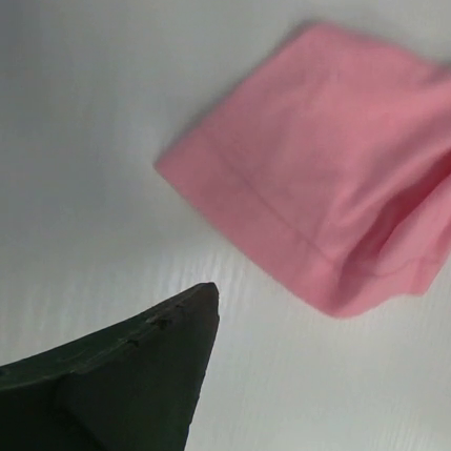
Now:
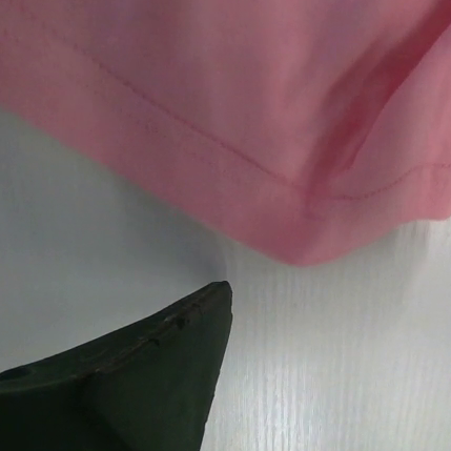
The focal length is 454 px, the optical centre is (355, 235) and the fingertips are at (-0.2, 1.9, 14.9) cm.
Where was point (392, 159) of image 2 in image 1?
[398, 255]
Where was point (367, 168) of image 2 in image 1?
[383, 259]
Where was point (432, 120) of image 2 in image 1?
[424, 234]
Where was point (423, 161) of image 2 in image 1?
[416, 256]
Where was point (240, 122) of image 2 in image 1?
[313, 224]
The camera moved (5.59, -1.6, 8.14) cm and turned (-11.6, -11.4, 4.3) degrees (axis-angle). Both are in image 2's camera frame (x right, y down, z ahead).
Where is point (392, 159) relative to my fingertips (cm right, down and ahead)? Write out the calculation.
In image 1: (398, 255)
Lens distortion: small
With the camera's turn undone = (398, 255) rotated by (11.6, 11.4, -4.3) degrees = (491, 154)
Parallax in x = 491 - 392 = 99 px
Pixels from centre = 491 - 355 = 136 px
Depth = (focal length × move right - pixels from centre × move ahead) / parallax = (454 × 5.59 - 136 × 8.14) / 99 = (2537.86 - 1107.04) / 99 = 1430.82 / 99 = 14.5 cm
Right of the camera = (x - centre x) × depth / focal length = (392 - 355) × 14.5 / 454 = 1.2 cm
Down from the camera = (y - centre y) × depth / focal length = (159 - 235) × 14.5 / 454 = -2.4 cm
From the fingertips = (right, down, depth) - fingertips = (1.2, -2.4, 14.5) - (-0.2, 1.9, 14.9) = (1.4, -4.3, -0.4) cm
Is that point where the fingertips would close? no
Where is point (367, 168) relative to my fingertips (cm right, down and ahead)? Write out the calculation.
In image 1: (383, 259)
Lens distortion: small
With the camera's turn undone = (383, 259) rotated by (11.6, 11.4, -4.3) degrees = (475, 160)
Parallax in x = 475 - 367 = 108 px
Pixels from centre = 475 - 355 = 120 px
Depth = (focal length × move right - pixels from centre × move ahead) / parallax = (454 × 5.59 - 120 × 8.14) / 108 = (2537.86 - 976.8) / 108 = 1561.06 / 108 = 14.5 cm
Right of the camera = (x - centre x) × depth / focal length = (367 - 355) × 14.5 / 454 = 0.4 cm
Down from the camera = (y - centre y) × depth / focal length = (168 - 235) × 14.5 / 454 = -2.1 cm
From the fingertips = (right, down, depth) - fingertips = (0.4, -2.1, 14.5) - (-0.2, 1.9, 14.9) = (0.6, -4.0, -0.4) cm
Is that point where the fingertips would close? no
